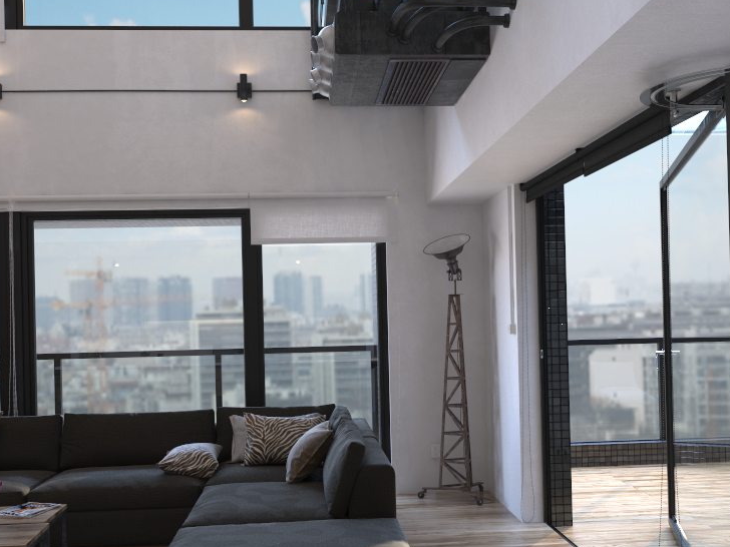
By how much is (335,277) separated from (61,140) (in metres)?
2.11

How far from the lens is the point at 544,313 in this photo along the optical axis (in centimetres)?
537

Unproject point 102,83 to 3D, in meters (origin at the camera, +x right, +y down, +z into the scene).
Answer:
(-1.82, -1.32, 6.25)

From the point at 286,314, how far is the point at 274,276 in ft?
0.93

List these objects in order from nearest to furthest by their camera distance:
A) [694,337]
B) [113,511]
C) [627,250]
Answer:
[694,337], [113,511], [627,250]

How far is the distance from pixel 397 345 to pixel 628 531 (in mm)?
2011

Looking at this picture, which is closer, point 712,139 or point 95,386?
point 712,139

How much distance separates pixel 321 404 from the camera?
6.32 m

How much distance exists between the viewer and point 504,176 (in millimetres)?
5115

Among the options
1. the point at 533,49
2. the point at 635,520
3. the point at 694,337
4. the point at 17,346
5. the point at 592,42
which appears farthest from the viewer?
the point at 17,346

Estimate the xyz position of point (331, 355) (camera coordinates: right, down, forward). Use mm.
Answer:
(-240, 585, 6344)

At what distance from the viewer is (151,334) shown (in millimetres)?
6266

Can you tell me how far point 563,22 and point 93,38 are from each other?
13.8 feet

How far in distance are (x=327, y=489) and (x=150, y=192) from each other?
2.91 meters

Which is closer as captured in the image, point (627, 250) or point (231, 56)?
point (231, 56)

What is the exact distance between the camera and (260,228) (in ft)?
20.5

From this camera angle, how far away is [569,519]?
532cm

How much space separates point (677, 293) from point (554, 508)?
5.04ft

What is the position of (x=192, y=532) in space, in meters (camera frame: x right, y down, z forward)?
(-0.74, 1.11, 3.78)

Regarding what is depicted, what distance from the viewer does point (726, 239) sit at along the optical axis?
3239 millimetres

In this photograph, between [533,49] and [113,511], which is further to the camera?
[113,511]

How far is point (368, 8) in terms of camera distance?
467 cm

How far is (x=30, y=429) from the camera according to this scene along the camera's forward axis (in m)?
5.62
